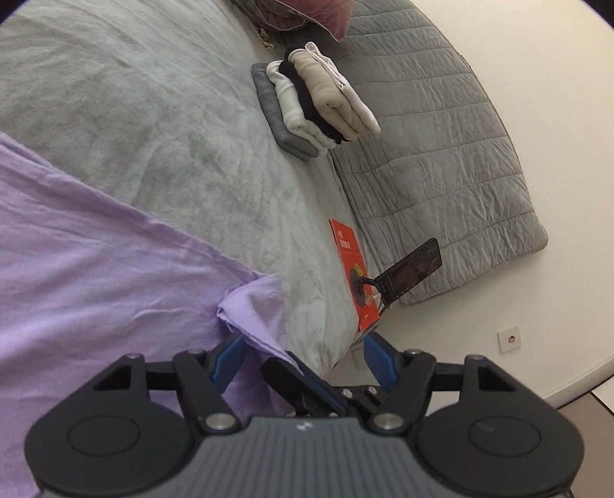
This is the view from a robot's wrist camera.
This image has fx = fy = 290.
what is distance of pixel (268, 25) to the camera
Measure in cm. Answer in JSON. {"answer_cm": 71.9}
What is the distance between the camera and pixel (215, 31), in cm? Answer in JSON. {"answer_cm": 35.8}
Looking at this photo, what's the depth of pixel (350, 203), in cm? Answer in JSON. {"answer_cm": 76.6}
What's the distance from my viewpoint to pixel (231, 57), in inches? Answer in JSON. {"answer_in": 15.3}
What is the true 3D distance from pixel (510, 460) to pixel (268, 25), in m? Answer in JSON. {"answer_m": 1.138}
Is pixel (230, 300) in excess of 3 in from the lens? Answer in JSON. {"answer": true}
